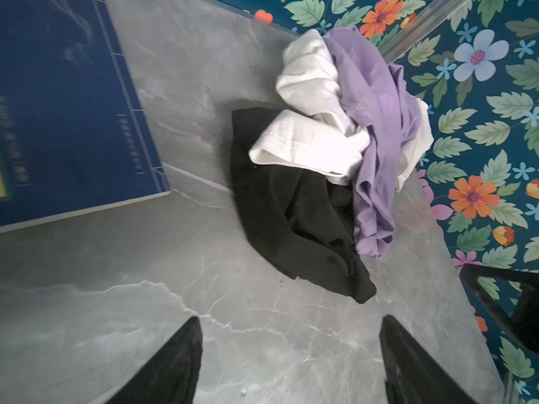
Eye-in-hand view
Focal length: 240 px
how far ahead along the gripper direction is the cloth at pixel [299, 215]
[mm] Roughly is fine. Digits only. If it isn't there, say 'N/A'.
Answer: 119
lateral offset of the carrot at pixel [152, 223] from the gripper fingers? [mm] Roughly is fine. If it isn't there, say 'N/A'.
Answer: N/A
